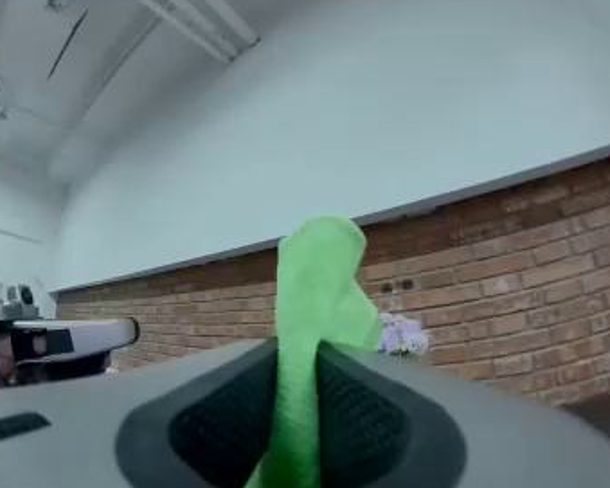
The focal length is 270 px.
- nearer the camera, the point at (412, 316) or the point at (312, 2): the point at (412, 316)
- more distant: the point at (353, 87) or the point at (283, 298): the point at (353, 87)
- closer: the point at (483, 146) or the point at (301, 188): the point at (483, 146)
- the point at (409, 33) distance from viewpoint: 0.886 metres
